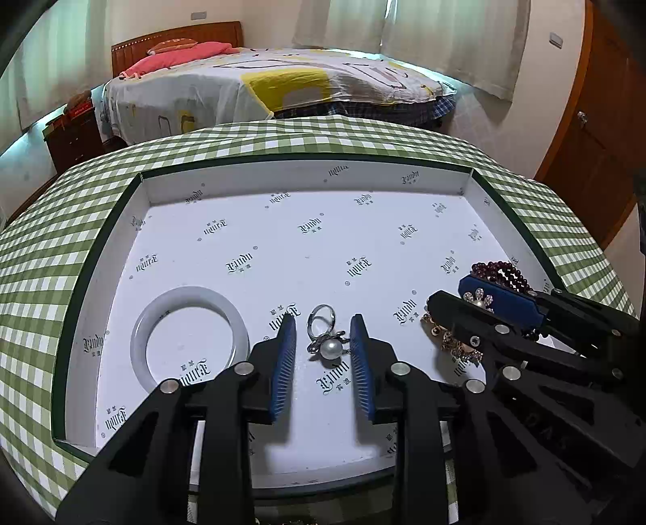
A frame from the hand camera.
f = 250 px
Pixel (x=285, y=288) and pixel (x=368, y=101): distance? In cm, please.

67.7

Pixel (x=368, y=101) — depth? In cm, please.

60.5

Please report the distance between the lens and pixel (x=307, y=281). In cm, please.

15.2

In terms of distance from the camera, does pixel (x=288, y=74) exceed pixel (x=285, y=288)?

yep

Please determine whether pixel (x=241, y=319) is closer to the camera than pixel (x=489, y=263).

yep

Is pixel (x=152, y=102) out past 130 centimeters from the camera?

nope

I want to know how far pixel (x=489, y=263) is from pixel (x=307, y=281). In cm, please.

14.2

